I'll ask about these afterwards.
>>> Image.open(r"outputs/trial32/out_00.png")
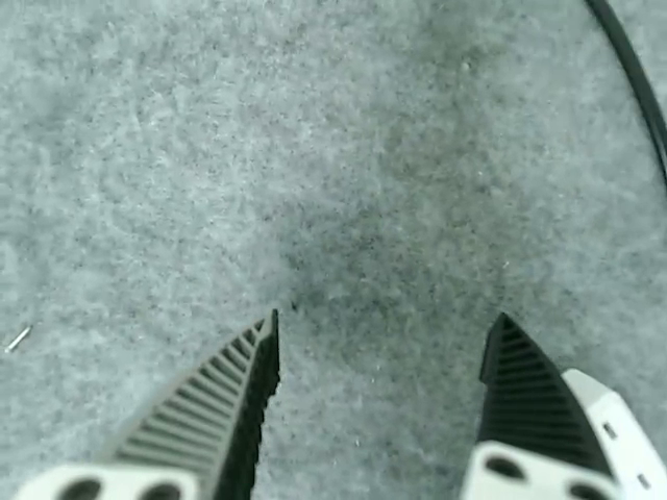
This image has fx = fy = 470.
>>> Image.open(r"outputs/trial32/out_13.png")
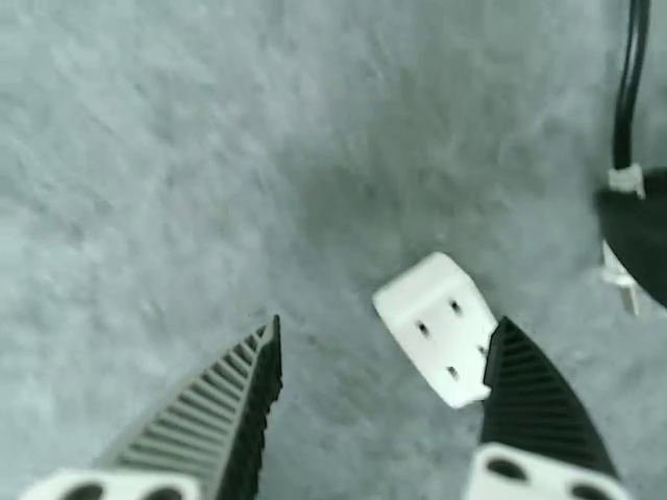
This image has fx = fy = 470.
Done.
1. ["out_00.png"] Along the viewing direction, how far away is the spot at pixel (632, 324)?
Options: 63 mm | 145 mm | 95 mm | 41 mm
145 mm
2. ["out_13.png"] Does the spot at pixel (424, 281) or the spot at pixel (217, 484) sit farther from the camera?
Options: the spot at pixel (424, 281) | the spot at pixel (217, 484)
the spot at pixel (424, 281)
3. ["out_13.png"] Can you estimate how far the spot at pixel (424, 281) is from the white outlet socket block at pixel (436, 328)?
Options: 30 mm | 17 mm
17 mm
